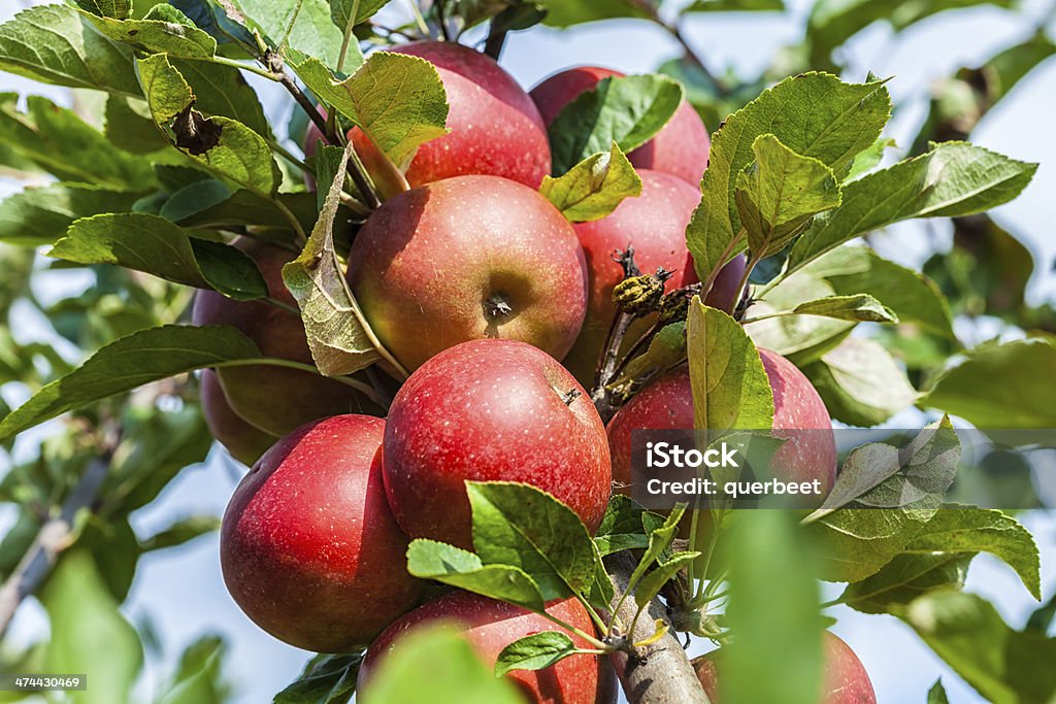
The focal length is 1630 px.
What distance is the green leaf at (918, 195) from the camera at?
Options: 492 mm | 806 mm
492 mm
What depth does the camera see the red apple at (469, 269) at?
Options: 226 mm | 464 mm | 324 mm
464 mm
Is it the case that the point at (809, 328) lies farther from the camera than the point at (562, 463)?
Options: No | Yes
Yes
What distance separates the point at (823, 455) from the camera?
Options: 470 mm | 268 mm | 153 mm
470 mm
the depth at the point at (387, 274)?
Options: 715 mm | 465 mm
465 mm
